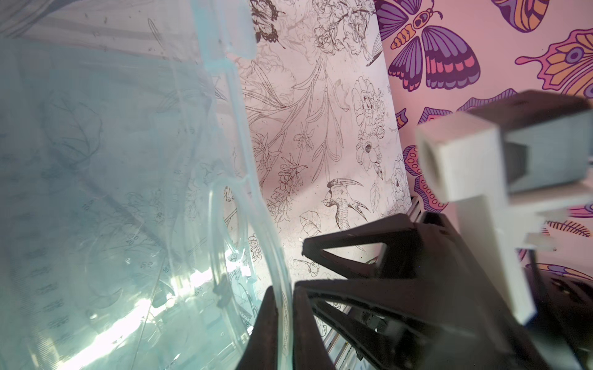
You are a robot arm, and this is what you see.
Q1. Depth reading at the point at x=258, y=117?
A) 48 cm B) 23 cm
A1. B

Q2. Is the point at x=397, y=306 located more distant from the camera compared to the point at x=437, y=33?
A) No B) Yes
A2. A

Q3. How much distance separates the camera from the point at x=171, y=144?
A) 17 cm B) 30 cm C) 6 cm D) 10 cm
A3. A

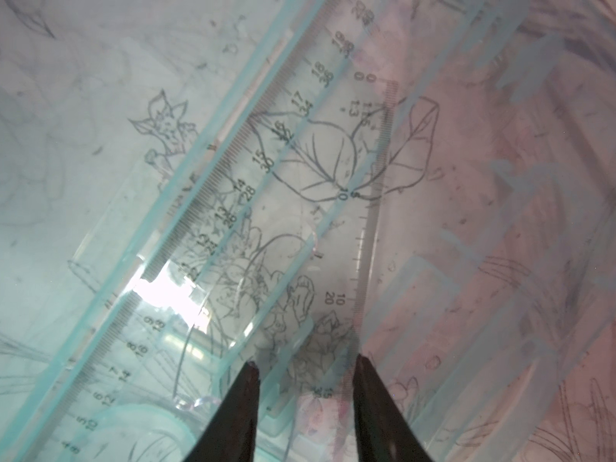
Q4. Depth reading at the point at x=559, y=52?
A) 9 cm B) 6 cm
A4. A

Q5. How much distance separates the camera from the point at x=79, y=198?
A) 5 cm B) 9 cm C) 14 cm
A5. B

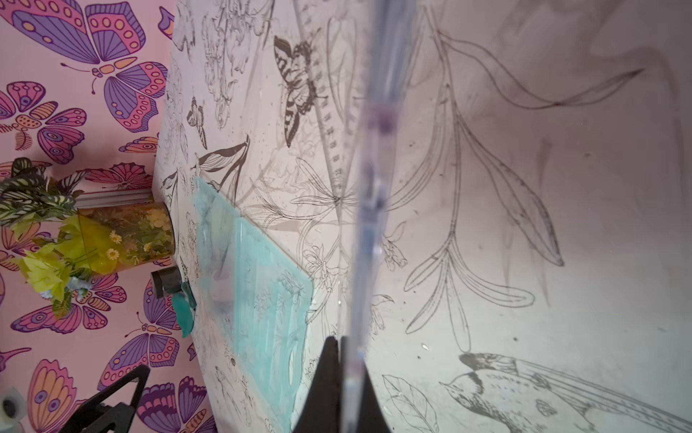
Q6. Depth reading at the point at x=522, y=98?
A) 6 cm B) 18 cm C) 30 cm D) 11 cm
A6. D

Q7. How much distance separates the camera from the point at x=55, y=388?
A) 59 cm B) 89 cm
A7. A

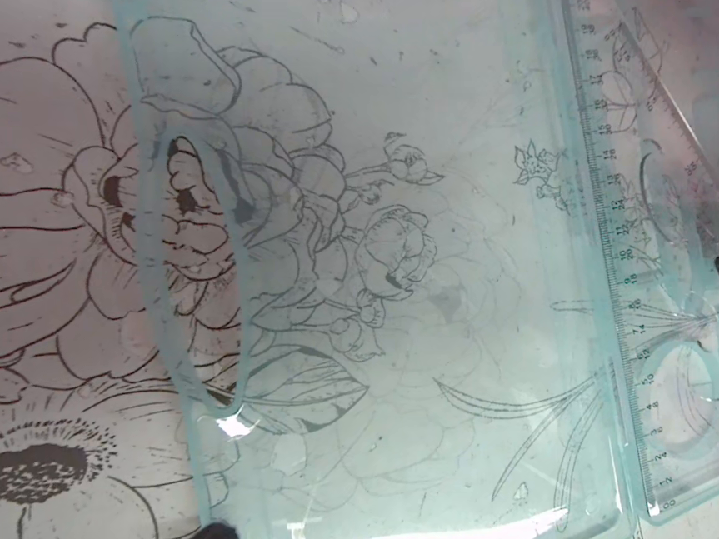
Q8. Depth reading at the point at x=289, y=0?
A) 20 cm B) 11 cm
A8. A

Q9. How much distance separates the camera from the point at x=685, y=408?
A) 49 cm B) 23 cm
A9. B

